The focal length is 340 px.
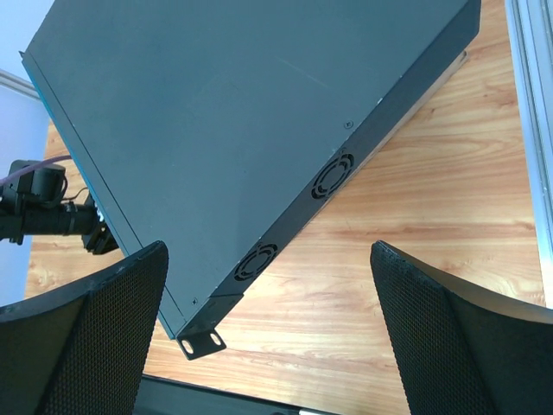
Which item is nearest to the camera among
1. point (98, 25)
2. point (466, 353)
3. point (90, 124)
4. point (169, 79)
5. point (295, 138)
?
point (466, 353)

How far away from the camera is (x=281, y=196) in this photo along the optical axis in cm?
21.1

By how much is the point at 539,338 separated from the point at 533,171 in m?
0.461

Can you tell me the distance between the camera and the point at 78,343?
0.083 m

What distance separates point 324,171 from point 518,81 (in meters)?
0.401

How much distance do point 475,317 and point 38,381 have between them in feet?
0.311

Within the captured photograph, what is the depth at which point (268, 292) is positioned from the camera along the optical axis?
1.813 feet

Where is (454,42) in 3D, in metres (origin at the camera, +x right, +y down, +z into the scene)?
(0.109, -0.098, 0.198)

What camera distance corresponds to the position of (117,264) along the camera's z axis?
11.6cm

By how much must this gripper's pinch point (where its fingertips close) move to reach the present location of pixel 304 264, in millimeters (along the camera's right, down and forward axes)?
(52, 72, 383)

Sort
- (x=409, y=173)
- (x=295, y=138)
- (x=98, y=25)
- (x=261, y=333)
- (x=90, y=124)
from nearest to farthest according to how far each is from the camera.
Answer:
(x=295, y=138) → (x=90, y=124) → (x=98, y=25) → (x=409, y=173) → (x=261, y=333)

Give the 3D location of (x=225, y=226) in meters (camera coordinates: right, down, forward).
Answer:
(-0.032, 0.014, 0.229)

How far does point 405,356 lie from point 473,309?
0.046 metres

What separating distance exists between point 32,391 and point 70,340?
0.043 feet

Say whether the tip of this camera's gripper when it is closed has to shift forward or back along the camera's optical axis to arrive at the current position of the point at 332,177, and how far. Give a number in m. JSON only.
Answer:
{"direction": "forward", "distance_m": 0.070}

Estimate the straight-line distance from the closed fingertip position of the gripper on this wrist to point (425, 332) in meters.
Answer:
0.071

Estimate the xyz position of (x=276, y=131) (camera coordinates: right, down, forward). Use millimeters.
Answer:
(2, -49, 221)

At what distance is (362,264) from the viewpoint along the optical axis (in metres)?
0.490

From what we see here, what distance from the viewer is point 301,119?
0.214m

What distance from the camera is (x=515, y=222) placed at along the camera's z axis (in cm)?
41.3

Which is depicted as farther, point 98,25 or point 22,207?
point 22,207

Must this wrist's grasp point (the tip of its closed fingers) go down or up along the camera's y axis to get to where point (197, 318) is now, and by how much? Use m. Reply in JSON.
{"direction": "down", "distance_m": 0.059}

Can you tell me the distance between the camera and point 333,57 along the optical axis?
0.210 metres

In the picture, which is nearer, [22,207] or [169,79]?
[169,79]

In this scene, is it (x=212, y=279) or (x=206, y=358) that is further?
(x=206, y=358)

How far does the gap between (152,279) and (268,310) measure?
0.440m

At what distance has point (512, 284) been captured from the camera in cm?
40.4
